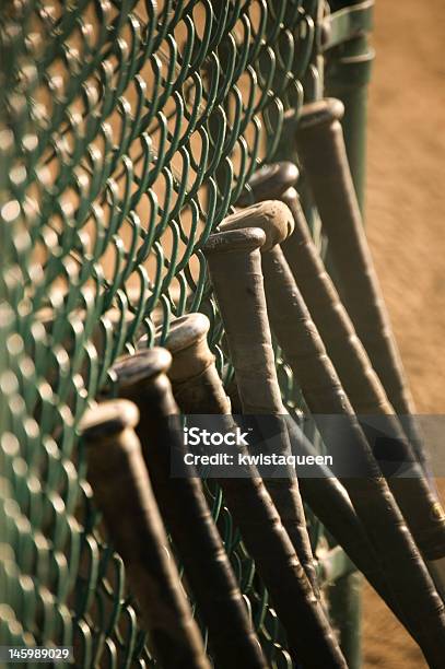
- Depth estimate for the spot at column 11, row 542, please. Answer in cm.
= 95.8
- Depth estimate for the bat knob at column 264, row 221, please. Answer in cm.
= 109.2
- Depth estimate for the spot at column 34, row 375, please. Answer in cm.
= 96.9
- Depth estimate for the spot at column 281, row 187, please. Answer in cm.
= 117.2
